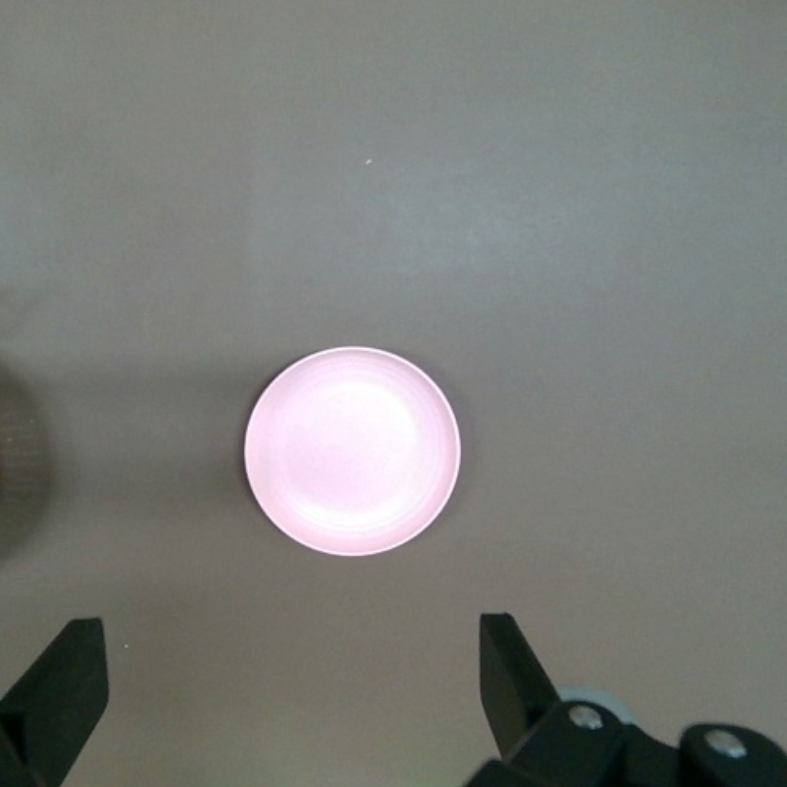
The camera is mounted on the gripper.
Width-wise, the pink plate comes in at 198 millimeters.
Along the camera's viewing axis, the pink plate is 592 millimeters out.
